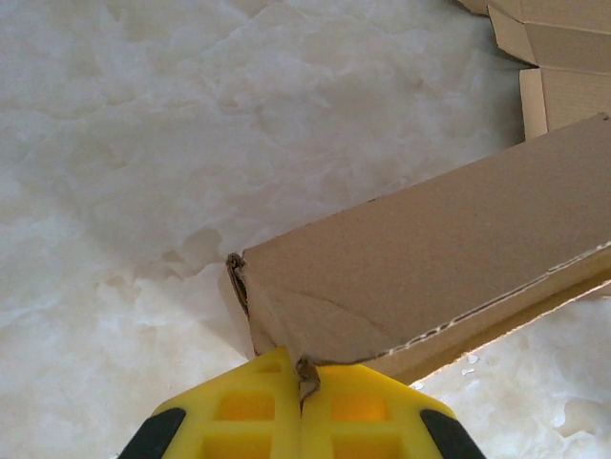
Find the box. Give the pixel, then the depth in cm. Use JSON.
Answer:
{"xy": [430, 259], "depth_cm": 9.4}

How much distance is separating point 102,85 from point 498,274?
0.267 m

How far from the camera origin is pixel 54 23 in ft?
0.829

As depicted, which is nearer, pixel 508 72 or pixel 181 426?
pixel 181 426

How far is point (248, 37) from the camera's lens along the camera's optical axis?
281 mm

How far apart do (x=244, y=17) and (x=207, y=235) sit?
16.9 cm

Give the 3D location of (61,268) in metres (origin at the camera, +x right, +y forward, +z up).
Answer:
(-0.146, 0.228, -0.022)

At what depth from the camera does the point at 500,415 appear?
0.269m

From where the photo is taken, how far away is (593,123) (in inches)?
5.24

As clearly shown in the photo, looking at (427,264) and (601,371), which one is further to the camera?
(601,371)

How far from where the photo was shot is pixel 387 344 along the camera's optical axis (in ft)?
0.250

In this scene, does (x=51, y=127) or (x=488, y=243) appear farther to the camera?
(x=51, y=127)

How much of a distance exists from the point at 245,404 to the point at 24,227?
22.5cm

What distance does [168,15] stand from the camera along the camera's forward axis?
271 mm

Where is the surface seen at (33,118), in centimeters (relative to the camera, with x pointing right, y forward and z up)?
(-17.1, 24.0, 7.4)

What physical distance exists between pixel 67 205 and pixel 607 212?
0.266m

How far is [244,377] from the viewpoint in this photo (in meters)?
0.075

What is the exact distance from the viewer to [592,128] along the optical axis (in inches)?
5.16
